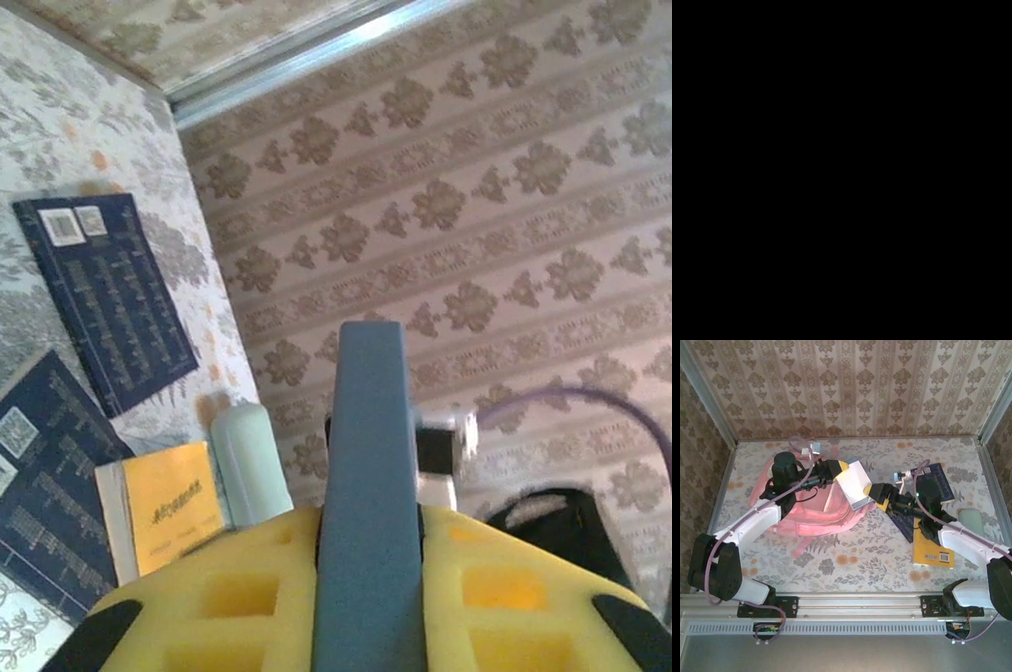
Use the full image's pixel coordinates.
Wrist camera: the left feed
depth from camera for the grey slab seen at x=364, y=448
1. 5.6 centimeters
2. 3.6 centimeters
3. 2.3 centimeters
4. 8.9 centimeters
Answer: 4
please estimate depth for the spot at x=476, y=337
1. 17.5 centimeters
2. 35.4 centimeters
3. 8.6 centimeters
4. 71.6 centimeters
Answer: 4
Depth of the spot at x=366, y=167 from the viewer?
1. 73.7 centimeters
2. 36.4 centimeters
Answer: 1
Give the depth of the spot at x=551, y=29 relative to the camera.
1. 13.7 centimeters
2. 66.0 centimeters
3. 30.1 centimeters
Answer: 2
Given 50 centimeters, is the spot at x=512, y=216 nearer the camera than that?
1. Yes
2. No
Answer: 2
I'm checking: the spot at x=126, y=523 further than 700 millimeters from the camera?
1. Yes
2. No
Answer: 2
